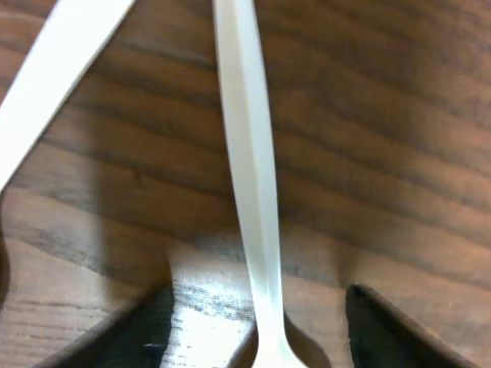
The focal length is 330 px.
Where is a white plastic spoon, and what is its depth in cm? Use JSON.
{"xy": [244, 97], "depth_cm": 8.4}
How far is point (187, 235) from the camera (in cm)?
9.2
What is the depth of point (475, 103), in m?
0.094
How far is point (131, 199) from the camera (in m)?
0.088
